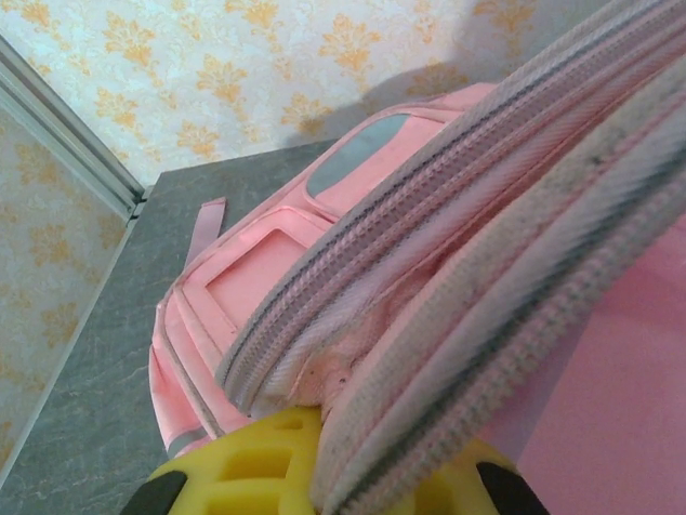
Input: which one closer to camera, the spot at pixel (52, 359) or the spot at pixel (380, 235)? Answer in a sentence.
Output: The closer one is the spot at pixel (380, 235).
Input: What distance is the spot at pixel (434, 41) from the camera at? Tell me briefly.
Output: Maybe 0.388 meters.
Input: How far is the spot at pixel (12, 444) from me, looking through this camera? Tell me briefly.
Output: Maybe 0.405 meters.
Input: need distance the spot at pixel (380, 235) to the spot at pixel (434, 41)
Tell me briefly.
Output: Around 0.378 meters.
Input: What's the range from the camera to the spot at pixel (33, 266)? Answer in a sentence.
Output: That's 0.463 meters.
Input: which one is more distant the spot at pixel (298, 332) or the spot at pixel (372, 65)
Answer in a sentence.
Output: I think the spot at pixel (372, 65).
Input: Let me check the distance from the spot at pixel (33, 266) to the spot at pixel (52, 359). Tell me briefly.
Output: approx 0.108 meters
